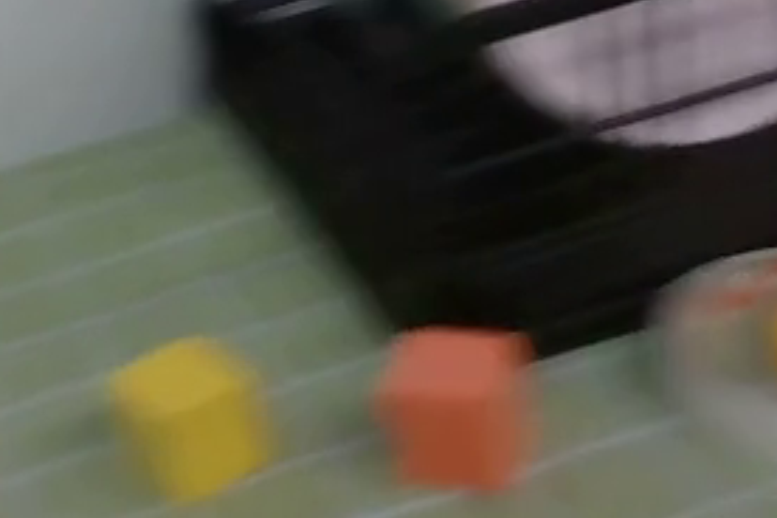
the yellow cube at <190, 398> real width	4 centimeters.
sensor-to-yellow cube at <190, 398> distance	55 centimeters.
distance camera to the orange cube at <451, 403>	53 centimeters.
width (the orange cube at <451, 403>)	5 centimeters.
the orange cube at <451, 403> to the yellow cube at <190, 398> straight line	9 centimeters.
